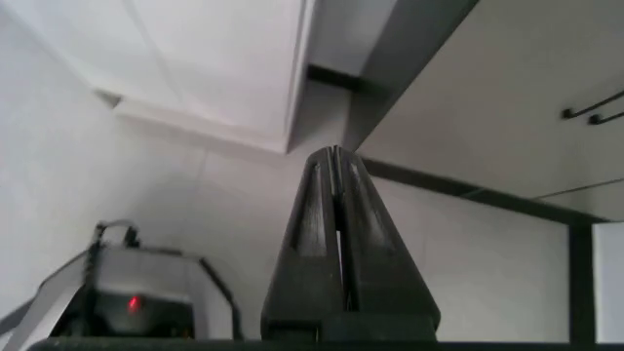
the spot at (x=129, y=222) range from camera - 37.8 in
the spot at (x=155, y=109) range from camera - 39.4 in
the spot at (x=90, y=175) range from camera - 37.7 in
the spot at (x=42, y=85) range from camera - 39.9 in
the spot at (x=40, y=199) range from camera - 36.7 in
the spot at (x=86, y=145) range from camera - 38.3 in
